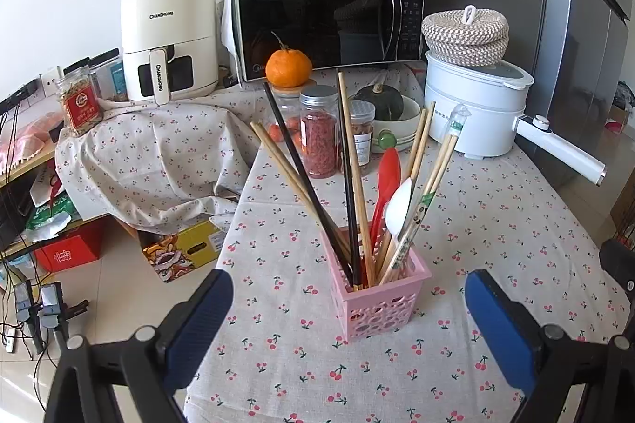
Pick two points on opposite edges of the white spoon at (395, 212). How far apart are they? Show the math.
Physical size ≈ 4.6 cm
Edges: (389, 232), (406, 179)
Size in pixels = √((406 - 389)² + (232 - 179)²) = 56 px
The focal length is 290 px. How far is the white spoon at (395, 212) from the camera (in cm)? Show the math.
Distance = focal length × physical size / size in pixels = 290 × 4.6 / 56 = 23.8 cm
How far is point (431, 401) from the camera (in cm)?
21.0
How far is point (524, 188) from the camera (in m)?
0.47
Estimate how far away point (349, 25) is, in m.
0.56
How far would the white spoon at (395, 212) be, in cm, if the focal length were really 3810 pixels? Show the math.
Distance = focal length × physical size / size in pixels = 3810 × 4.6 / 56 = 313.0 cm
